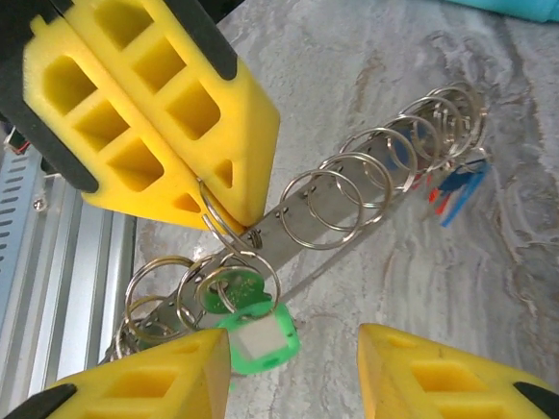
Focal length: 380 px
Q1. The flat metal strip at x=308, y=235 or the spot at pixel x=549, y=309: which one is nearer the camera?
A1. That's the flat metal strip at x=308, y=235.

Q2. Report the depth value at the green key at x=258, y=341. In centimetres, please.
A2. That's 10.8cm.

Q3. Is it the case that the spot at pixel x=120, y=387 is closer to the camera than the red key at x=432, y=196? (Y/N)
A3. Y

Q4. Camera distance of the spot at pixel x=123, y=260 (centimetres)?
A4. Looks like 28.9cm.

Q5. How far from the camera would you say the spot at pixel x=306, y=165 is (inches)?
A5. 11.5in from the camera.

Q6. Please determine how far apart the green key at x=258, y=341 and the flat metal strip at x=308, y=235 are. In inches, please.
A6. Roughly 1.3in.

